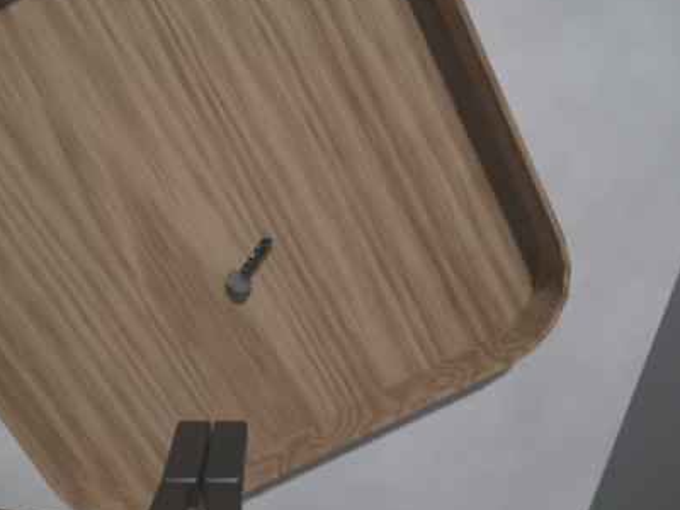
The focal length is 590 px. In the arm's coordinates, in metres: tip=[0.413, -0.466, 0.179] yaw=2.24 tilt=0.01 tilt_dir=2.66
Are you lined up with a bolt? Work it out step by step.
Bolt: pixel (247, 267)
Going straight down, the gripper lands at: (237, 292)
Offset right in the image ≈ 0.005 m
Offset up in the image ≈ 0.015 m
Image right, in the arm's axes = (cos(yaw), sin(yaw)) = (cos(2.24), sin(2.24)) = (-0.620, 0.784)
Image up, in the arm's axes = (-sin(yaw), cos(yaw)) = (-0.784, -0.620)
Move = offset right × image right + offset up × image up = 0.005 × (-0.620, 0.784) + 0.015 × (-0.784, -0.620) = (-0.015, -0.005) m
Goal = tip + move = (0.413, -0.466) + (-0.015, -0.005) = (0.398, -0.471) m
Length of the move = √((-0.015)² + (-0.005)²) = 0.016 m
Lined up (within 0.02 m)? 0.016 < 0.02, so yes
